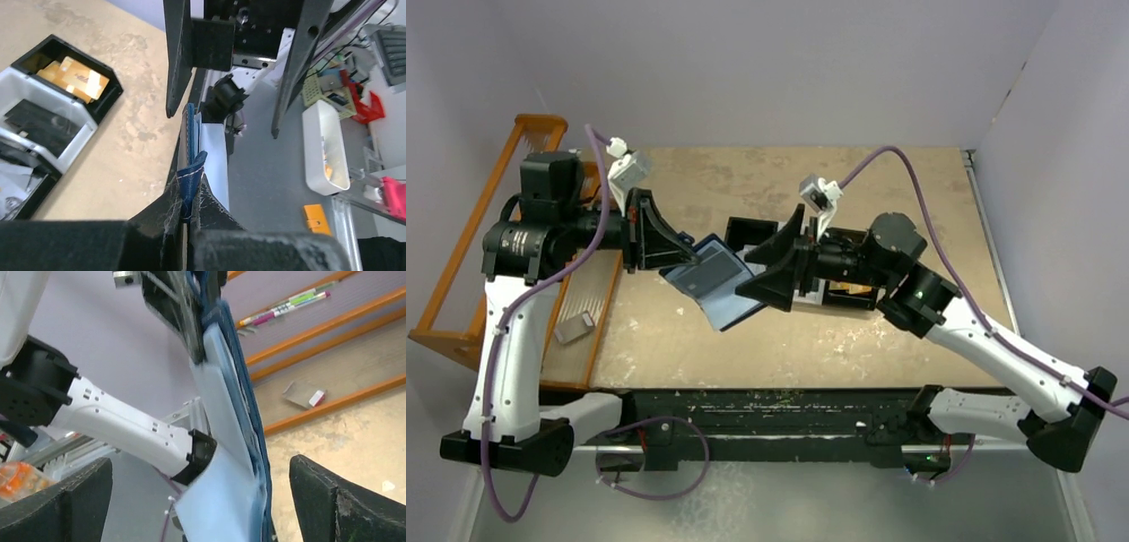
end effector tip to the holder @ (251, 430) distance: 27 mm
